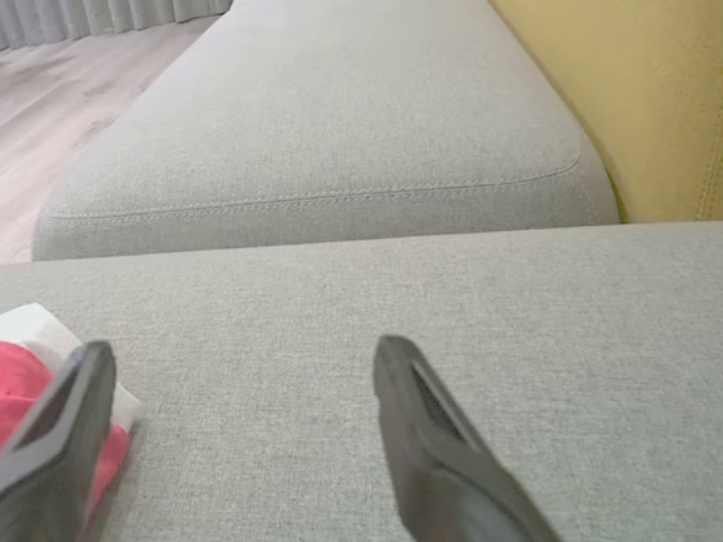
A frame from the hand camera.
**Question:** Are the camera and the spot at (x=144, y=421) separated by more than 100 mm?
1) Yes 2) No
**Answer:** 1

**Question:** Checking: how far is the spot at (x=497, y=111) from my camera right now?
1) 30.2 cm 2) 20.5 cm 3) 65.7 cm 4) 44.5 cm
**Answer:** 3

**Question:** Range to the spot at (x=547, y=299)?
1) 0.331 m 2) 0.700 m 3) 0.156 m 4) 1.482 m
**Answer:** 1

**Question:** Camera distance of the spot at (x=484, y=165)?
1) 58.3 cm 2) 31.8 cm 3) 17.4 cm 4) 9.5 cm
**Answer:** 1

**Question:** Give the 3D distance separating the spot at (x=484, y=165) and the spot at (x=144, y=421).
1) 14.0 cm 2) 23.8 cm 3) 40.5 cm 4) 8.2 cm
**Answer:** 3

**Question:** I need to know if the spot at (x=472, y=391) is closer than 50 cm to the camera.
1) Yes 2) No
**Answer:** 1

